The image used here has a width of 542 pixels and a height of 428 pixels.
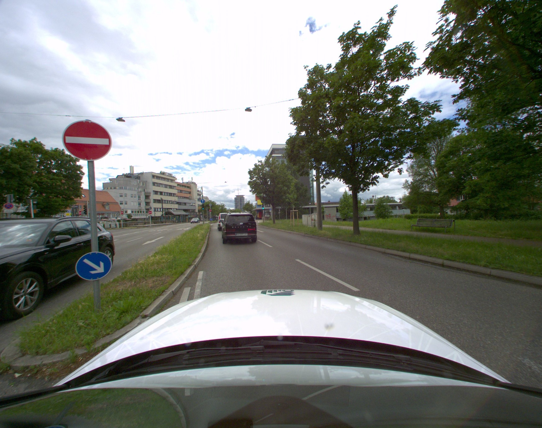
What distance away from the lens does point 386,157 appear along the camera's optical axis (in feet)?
31.5

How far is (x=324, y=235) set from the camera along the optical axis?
12553 millimetres

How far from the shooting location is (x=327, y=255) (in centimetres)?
738

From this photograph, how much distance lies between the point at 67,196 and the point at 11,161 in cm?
918

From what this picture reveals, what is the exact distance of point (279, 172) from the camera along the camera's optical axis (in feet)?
85.6

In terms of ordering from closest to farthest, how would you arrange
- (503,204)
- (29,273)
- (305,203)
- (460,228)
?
(29,273) → (460,228) → (503,204) → (305,203)

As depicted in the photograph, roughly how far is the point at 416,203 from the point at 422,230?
31.9 metres

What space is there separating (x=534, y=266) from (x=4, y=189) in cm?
3567

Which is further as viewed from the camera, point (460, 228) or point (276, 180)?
point (276, 180)

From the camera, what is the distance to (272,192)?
82.9ft

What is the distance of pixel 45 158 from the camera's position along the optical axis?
80.4 feet

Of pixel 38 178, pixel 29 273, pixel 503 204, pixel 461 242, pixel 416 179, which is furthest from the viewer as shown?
pixel 416 179

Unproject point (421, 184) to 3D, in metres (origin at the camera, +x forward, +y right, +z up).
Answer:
(39.97, 28.85, 5.47)

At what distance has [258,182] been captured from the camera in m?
24.7

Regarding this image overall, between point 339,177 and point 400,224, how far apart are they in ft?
28.7

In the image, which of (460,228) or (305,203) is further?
(305,203)

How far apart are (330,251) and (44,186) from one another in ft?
109

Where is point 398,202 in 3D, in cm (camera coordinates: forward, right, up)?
(7309, 4466, 363)

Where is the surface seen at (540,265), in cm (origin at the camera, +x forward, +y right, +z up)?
(452, 591, -116)

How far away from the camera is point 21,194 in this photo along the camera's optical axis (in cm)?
2095

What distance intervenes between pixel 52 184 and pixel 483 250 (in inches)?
1491

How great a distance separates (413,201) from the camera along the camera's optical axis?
4158 centimetres

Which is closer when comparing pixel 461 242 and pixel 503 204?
pixel 461 242
